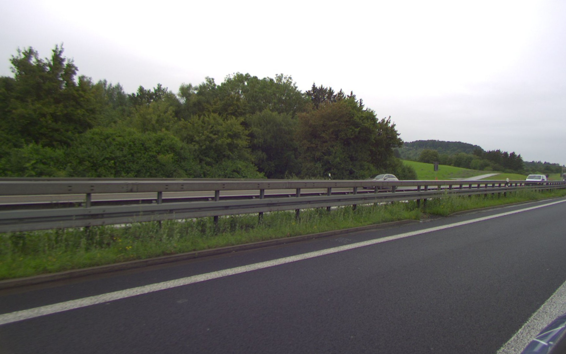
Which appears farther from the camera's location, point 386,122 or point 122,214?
point 386,122

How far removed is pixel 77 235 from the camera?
18.3ft

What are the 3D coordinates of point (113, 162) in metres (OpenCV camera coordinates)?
(-11.11, -0.91, 21.48)

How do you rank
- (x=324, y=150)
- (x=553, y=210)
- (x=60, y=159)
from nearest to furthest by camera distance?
(x=553, y=210) → (x=60, y=159) → (x=324, y=150)

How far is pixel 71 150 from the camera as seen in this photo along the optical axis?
796 inches

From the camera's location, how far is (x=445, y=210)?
1348cm

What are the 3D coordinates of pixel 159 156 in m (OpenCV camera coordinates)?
(-8.50, -1.38, 22.47)

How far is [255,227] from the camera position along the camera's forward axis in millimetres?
7830

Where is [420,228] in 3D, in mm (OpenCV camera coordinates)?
(3985, 1429, 9560)

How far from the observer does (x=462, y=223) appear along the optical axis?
10.7 metres

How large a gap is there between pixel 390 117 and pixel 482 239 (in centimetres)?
3838

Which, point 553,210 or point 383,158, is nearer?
point 553,210

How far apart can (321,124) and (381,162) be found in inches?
367

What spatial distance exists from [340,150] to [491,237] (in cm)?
2860

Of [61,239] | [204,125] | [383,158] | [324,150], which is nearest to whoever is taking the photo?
[61,239]

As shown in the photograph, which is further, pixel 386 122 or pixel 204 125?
pixel 386 122

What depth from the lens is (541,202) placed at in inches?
798

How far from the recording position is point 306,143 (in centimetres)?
3618

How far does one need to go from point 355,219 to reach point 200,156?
19.1 m

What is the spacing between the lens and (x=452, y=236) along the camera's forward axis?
8309 mm

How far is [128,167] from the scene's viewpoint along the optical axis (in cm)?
2204

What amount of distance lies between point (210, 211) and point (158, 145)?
1835cm

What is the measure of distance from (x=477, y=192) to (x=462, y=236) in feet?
35.9
